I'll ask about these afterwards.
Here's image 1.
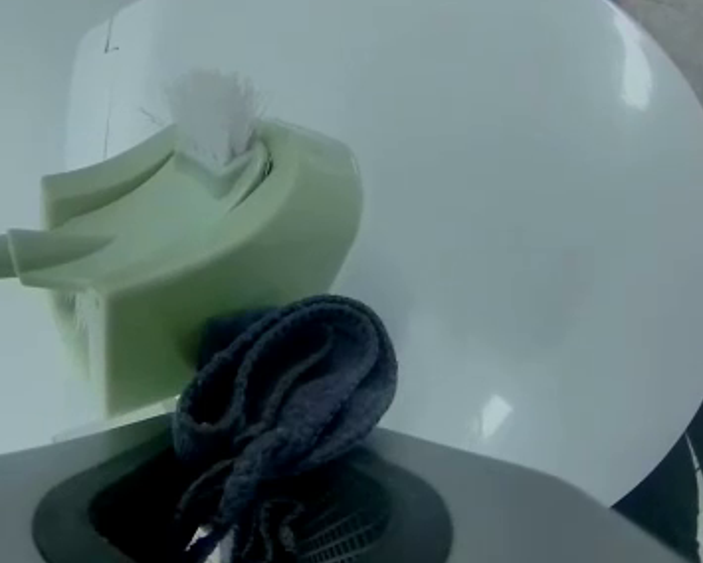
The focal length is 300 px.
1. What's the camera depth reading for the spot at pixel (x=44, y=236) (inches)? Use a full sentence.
Looking through the camera, the spot at pixel (x=44, y=236) is about 2.5 inches away.
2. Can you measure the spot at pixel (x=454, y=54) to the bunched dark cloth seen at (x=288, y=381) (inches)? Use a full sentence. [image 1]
As the crow flies, the spot at pixel (x=454, y=54) to the bunched dark cloth seen at (x=288, y=381) is 5.5 inches.
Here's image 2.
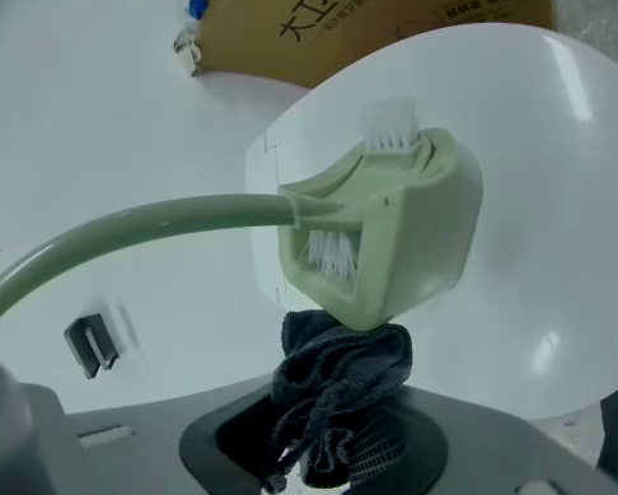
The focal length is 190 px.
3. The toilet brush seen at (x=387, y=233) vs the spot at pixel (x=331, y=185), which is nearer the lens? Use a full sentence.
Of the two, the toilet brush seen at (x=387, y=233) and the spot at pixel (x=331, y=185), the one nearest the camera is the toilet brush seen at (x=387, y=233).
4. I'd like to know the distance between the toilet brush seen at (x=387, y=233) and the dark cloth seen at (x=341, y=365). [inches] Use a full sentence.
The dark cloth seen at (x=341, y=365) lies at a distance from the toilet brush seen at (x=387, y=233) of about 2.4 inches.
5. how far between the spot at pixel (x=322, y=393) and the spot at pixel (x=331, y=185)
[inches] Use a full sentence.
The 3D distance between the spot at pixel (x=322, y=393) and the spot at pixel (x=331, y=185) comes to 4.9 inches.
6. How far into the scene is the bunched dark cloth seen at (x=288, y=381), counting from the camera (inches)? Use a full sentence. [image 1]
Measured from the camera, the bunched dark cloth seen at (x=288, y=381) is 3.3 inches away.
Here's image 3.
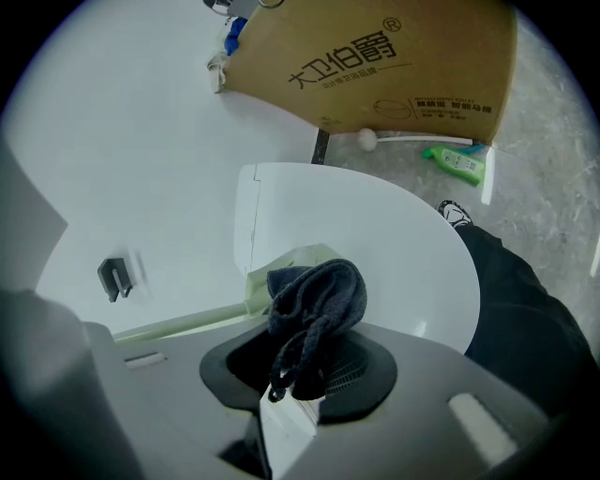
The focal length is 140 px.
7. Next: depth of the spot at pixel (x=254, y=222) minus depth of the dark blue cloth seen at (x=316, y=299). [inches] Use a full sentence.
The depth of the spot at pixel (x=254, y=222) minus the depth of the dark blue cloth seen at (x=316, y=299) comes out to 12.9 inches.
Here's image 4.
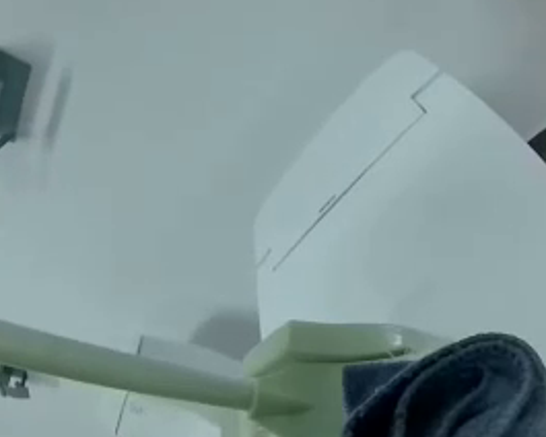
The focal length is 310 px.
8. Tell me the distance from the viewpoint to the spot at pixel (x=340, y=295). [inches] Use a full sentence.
The distance from the camera to the spot at pixel (x=340, y=295) is 12.5 inches.
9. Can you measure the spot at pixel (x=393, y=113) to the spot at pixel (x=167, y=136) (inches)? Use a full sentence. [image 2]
The actual distance between the spot at pixel (x=393, y=113) and the spot at pixel (x=167, y=136) is close to 25.7 inches.
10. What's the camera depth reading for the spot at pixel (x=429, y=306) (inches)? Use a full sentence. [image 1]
From the look of it, the spot at pixel (x=429, y=306) is 5.4 inches from the camera.
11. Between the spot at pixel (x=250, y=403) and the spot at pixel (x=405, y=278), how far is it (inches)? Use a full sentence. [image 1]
The spot at pixel (x=250, y=403) lies at a distance from the spot at pixel (x=405, y=278) of about 3.4 inches.
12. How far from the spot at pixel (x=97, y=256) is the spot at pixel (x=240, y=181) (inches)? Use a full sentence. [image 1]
The 3D distance between the spot at pixel (x=240, y=181) and the spot at pixel (x=97, y=256) comes to 2.3 inches.
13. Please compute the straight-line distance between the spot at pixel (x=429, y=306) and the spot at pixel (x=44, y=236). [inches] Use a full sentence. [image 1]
The straight-line distance between the spot at pixel (x=429, y=306) and the spot at pixel (x=44, y=236) is 6.1 inches.
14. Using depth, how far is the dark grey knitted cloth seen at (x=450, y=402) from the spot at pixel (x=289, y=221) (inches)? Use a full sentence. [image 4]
Going straight from the dark grey knitted cloth seen at (x=450, y=402) to the spot at pixel (x=289, y=221) covers 17.4 inches.
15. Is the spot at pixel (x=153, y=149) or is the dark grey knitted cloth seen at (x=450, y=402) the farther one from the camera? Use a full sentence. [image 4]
Between the dark grey knitted cloth seen at (x=450, y=402) and the spot at pixel (x=153, y=149), the one that lies farther from the camera is the spot at pixel (x=153, y=149).
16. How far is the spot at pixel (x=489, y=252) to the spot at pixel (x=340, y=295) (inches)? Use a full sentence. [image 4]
The distance from the spot at pixel (x=489, y=252) to the spot at pixel (x=340, y=295) is 6.6 inches.
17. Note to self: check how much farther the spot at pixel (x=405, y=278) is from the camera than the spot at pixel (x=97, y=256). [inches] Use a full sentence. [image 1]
Relative to the camera, the spot at pixel (x=405, y=278) is deeper than the spot at pixel (x=97, y=256) by 2.5 inches.
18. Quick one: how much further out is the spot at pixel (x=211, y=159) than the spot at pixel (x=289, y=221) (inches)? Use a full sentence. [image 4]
The depth of the spot at pixel (x=211, y=159) minus the depth of the spot at pixel (x=289, y=221) comes out to 8.3 inches.
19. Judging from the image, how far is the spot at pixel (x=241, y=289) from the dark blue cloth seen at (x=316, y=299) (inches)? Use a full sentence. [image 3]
The direct distance between the spot at pixel (x=241, y=289) and the dark blue cloth seen at (x=316, y=299) works out to 34.7 inches.
